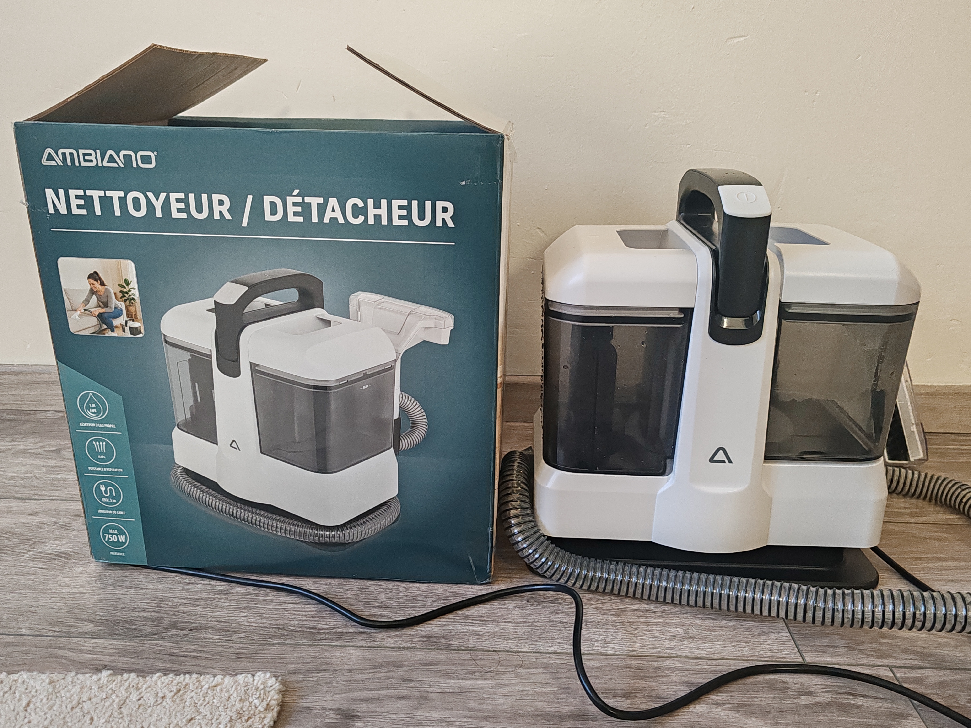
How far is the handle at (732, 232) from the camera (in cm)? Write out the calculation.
Endpoints: (737, 170), (722, 315)
Actual span ~ 13.2 cm
Span in pixels = sqrt((737 - 722)**2 + (315 - 170)**2) = 146 px
Focal length ~ 760 px
Depth = focal length * actual span / span in pixels = 760 * 13.2 / 146 = 68.7 cm
